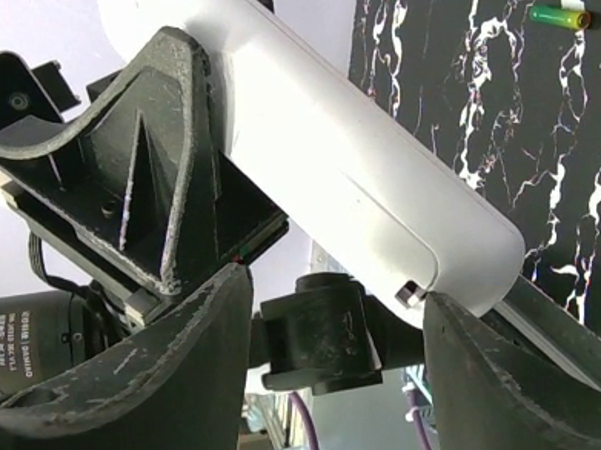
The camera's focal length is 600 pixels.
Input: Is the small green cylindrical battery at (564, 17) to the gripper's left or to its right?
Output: Should be right.
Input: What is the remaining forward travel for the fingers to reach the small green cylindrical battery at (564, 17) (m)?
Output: It's 0.237 meters.
